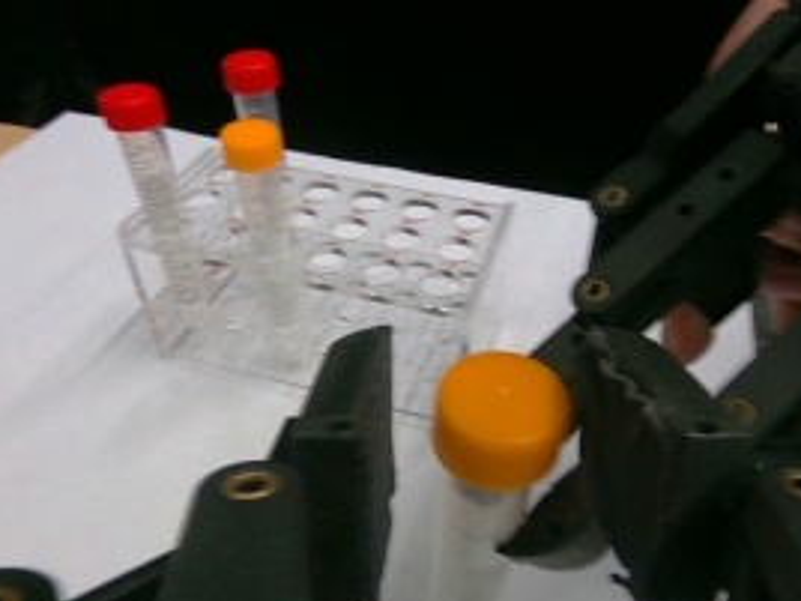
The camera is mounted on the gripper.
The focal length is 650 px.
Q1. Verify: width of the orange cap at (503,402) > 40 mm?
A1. no

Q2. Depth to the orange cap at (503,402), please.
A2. 100 mm

